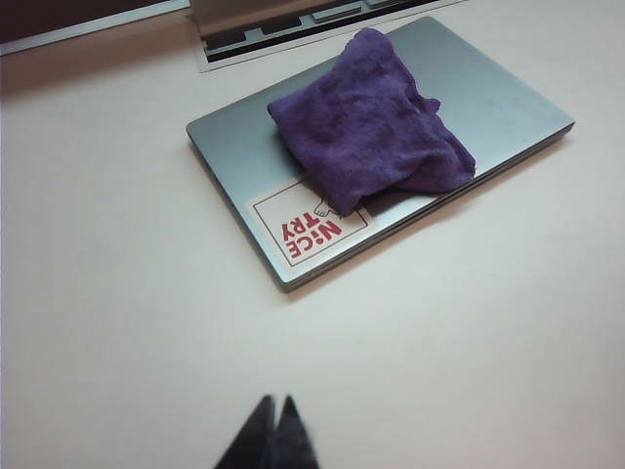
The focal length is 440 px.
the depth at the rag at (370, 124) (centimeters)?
38.5
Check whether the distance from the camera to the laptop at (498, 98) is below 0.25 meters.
no
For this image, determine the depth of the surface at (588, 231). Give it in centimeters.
38.5
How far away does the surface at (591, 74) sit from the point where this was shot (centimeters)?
49.3
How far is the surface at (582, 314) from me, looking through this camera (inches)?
13.6
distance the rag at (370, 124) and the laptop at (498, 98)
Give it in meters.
0.164
